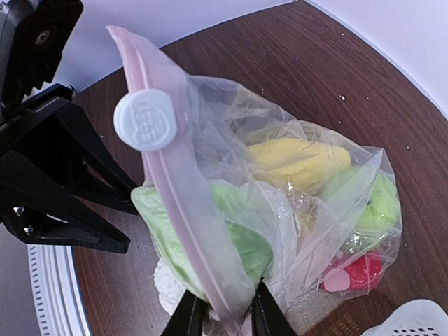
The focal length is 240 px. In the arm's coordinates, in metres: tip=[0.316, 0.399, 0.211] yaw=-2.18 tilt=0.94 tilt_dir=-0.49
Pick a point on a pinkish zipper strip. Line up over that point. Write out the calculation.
Pinkish zipper strip: pixel (180, 210)
Where the gripper would land: (231, 293)
Gap right in the image ≈ -0.008 m
Gap up in the image ≈ 0.024 m
Image right, in the arm's axes = (cos(yaw), sin(yaw)) = (cos(-2.18), sin(-2.18)) = (-0.572, -0.820)
Image up, in the arm's axes = (-sin(yaw), cos(yaw)) = (0.820, -0.572)
Move = gap right · image right + gap up · image up = -0.008 · (-0.572, -0.820) + 0.024 · (0.820, -0.572) = (0.024, -0.007) m
Goal = tip + move = (0.316, 0.399) + (0.024, -0.007) = (0.340, 0.392) m
Distance to move = √(0.024² + (-0.007)²) = 0.025 m
Lined up before the move (within 0.02 m)? 0.025 ≥ 0.02, so no
